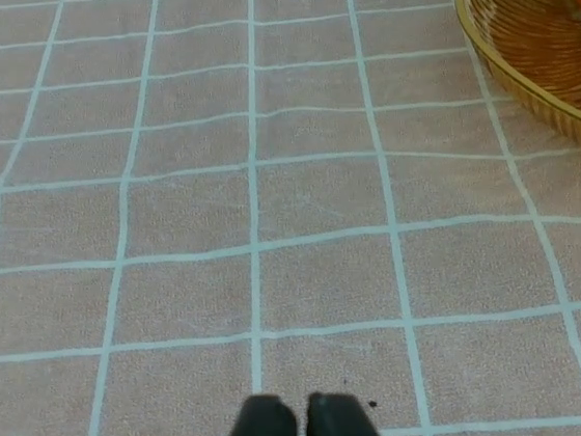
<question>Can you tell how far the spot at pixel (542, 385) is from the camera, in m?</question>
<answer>0.269 meters</answer>
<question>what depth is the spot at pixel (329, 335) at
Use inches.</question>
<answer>11.4 inches</answer>
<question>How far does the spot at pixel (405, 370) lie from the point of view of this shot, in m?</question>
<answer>0.277 meters</answer>
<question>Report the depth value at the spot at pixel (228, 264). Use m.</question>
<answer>0.316 meters</answer>
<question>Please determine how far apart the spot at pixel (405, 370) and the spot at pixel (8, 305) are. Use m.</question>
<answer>0.133 meters</answer>
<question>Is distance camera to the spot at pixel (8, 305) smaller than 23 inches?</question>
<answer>yes</answer>
